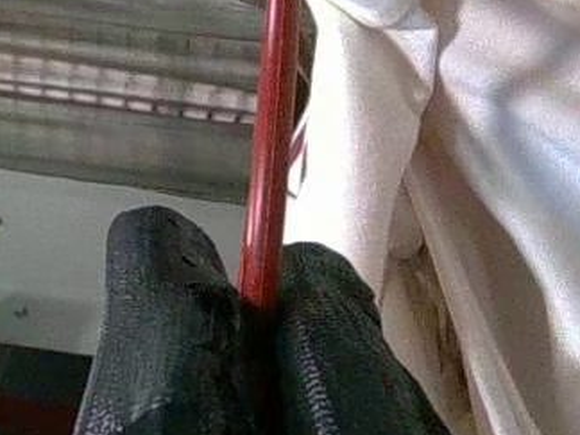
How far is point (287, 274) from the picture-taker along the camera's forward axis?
0.270 feet

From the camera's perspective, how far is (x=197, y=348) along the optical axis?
0.211ft

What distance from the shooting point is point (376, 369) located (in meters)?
0.069

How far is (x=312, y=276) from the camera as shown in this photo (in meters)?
0.081

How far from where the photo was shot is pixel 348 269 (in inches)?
3.38

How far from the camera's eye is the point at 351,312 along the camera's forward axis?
7.6cm
